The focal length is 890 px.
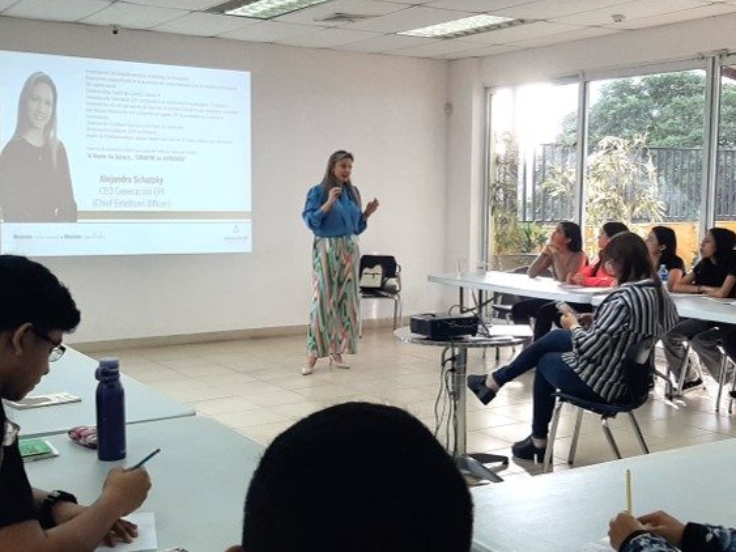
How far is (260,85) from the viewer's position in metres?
8.31

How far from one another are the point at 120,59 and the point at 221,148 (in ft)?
3.79

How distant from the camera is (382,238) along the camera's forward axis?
9.09m

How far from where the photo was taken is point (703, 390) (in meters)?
6.42

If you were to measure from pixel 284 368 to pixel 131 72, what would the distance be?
9.46ft

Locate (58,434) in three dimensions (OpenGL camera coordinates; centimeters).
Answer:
(-80, -41, -233)

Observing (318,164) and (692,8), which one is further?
(318,164)

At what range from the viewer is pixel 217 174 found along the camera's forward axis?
8.15 meters

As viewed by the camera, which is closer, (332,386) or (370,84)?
(332,386)

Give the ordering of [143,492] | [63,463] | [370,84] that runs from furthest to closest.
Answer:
[370,84] > [63,463] > [143,492]

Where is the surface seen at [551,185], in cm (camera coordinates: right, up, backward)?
(179, 89, -873)

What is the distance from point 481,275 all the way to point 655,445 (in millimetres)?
2346

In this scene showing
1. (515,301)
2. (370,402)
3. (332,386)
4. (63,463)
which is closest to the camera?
(370,402)

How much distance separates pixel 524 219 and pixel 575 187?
807 millimetres

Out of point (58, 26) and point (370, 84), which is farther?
point (370, 84)

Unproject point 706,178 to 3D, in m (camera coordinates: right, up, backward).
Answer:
(2.72, 0.78, -7.14)

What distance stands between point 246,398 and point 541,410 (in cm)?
222

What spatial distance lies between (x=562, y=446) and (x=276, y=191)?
436 centimetres

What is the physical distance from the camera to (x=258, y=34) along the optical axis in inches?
309

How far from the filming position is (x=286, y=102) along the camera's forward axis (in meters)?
8.45

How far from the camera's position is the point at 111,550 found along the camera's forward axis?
1635 mm

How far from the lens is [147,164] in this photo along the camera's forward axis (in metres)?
7.83

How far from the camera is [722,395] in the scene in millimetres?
6085
